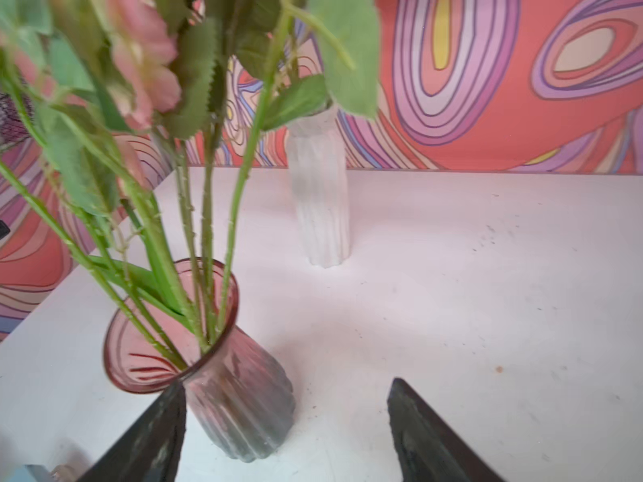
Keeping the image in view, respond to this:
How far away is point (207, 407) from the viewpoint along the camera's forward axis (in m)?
0.209

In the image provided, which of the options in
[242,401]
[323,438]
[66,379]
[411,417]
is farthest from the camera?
[66,379]

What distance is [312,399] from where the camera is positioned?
333 millimetres

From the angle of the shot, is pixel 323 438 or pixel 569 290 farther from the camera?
pixel 569 290

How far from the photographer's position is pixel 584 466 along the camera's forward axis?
285 millimetres

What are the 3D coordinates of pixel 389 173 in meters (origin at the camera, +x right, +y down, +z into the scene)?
(0.143, -0.140, 0.627)

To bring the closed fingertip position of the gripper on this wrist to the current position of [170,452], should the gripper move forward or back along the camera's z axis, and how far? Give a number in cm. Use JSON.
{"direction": "back", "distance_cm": 1.8}

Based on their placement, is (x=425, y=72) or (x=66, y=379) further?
(x=425, y=72)

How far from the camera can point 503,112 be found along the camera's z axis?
55.1 centimetres

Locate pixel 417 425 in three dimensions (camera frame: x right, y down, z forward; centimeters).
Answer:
(2.5, 4.7, 7.8)

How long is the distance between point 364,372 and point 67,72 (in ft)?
1.208

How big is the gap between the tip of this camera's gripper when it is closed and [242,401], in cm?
16.1

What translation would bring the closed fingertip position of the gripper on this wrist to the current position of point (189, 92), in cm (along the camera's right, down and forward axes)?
(-4.9, -11.8, 3.0)

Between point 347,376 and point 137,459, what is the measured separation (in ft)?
1.044

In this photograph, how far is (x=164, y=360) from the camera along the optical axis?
194 mm

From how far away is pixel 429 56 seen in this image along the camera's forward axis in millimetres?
521

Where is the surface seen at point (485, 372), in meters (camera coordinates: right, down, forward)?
(0.184, 0.142, 0.342)

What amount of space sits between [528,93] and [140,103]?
62.8 centimetres

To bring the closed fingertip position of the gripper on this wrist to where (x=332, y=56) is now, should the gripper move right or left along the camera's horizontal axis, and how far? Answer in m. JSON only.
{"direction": "right", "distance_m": 0.018}

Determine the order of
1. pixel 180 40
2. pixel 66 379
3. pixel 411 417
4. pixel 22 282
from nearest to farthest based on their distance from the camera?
1. pixel 411 417
2. pixel 180 40
3. pixel 66 379
4. pixel 22 282

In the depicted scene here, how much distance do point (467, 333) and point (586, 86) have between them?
436mm

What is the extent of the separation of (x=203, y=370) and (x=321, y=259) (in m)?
0.312

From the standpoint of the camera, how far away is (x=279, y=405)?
276mm

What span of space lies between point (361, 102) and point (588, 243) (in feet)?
1.719

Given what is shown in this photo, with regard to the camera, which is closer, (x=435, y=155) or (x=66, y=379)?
(x=66, y=379)

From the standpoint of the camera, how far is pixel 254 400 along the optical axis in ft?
0.777

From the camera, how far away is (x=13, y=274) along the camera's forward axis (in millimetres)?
478
